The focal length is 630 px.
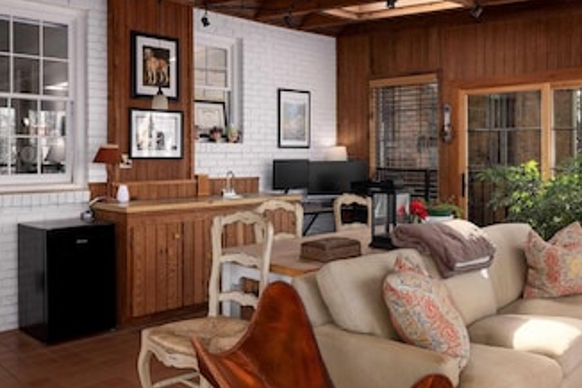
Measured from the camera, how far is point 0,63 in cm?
497

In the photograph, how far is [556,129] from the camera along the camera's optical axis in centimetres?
594

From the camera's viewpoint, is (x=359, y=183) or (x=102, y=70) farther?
(x=359, y=183)

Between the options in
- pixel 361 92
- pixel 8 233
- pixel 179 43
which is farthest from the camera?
pixel 361 92

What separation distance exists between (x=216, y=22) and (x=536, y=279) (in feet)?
13.3

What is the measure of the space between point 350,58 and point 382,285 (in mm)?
5204

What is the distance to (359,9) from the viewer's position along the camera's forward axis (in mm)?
6345

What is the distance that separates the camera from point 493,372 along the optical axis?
8.37ft

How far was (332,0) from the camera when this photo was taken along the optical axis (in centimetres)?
566

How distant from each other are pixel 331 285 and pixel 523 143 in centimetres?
407

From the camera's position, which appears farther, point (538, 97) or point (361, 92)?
point (361, 92)

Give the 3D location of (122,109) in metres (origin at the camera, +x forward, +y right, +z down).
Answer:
(5.49, -1.47, -0.74)

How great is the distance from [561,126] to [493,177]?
2.69ft

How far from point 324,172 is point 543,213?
2.48m

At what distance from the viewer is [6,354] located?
4.48m

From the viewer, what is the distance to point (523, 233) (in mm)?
4187

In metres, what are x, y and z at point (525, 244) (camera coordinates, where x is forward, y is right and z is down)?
(3.98, 1.50, 0.31)

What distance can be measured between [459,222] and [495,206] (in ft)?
8.35

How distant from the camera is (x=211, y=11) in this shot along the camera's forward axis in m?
6.12

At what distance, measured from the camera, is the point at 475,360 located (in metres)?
2.71

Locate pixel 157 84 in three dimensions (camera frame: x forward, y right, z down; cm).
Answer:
(572, -121, -100)

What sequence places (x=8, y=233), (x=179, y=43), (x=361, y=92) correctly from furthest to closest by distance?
(x=361, y=92) > (x=179, y=43) > (x=8, y=233)
